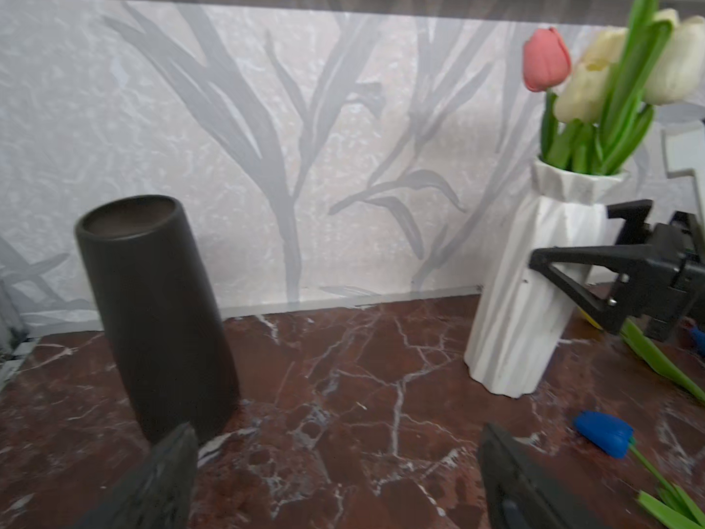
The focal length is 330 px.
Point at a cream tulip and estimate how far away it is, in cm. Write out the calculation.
Pixel: (675, 77)
Edge pixels: (662, 53), (702, 74)
Apparent size = sqrt((702 - 662)^2 + (74 - 53)^2) = 45 px
Physical size: about 2.7 cm
Distance from the camera = focal length * physical size / apparent size = 330 * 2.7 / 45 = 19.8 cm
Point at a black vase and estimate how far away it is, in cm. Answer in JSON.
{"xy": [145, 269], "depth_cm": 23.3}
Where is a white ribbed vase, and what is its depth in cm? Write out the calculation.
Pixel: (522, 315)
Edge pixels: (485, 386), (578, 174)
Apparent size = sqrt((578 - 485)^2 + (386 - 174)^2) = 232 px
Physical size: about 23.3 cm
Distance from the camera = focal length * physical size / apparent size = 330 * 23.3 / 232 = 33.1 cm
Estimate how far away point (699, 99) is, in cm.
48.0
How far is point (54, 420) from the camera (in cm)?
34.0
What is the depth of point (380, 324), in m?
0.465
